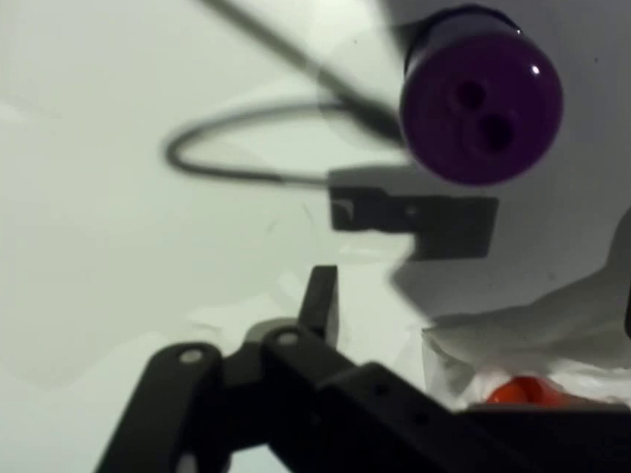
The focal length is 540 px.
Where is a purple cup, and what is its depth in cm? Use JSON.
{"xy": [480, 99], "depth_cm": 14.5}
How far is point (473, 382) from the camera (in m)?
0.273
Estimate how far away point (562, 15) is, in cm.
18.9
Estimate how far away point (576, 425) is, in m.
0.092
